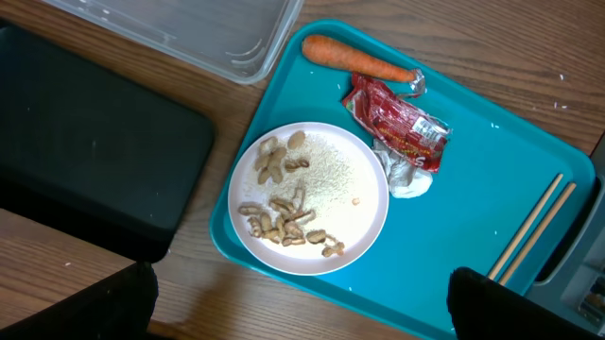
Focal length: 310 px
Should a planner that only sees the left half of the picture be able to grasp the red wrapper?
no
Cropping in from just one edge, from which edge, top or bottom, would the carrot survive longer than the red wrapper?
bottom
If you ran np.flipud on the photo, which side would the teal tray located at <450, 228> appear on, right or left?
right
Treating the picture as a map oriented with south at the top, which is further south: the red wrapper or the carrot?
the carrot
